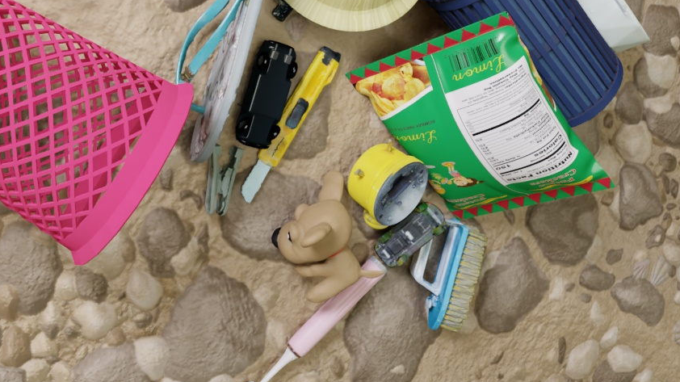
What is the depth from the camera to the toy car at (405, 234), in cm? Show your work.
Edges: (379, 259), (439, 209)
Physical span across the line of sight ≈ 9.2 cm
Span in the image = √((439 - 379)² + (259 - 209)²) = 78 px
Focal length ≈ 740 px
Depth = focal length · physical span / span in the image = 740 · 9.2 / 78 = 87.3 cm
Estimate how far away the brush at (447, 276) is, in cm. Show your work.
Edges: (457, 220), (430, 328)
Physical span across the line of sight ≈ 13.7 cm
Span in the image = √((457 - 430)² + (328 - 220)²) = 111 px
Depth = focal length · physical span / span in the image = 740 · 13.7 / 111 = 91.3 cm
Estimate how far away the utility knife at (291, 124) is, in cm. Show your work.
Edges: (334, 51), (242, 197)
Physical span across the line of sight ≈ 18.6 cm
Span in the image = √((334 - 242)² + (197 - 51)²) = 173 px
Depth = focal length · physical span / span in the image = 740 · 18.6 / 173 = 79.6 cm
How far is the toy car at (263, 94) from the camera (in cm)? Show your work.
Edges: (281, 42), (250, 147)
Physical span across the line of sight ≈ 11.3 cm
Span in the image = √((281 - 250)² + (147 - 42)²) = 109 px
Depth = focal length · physical span / span in the image = 740 · 11.3 / 109 = 76.7 cm
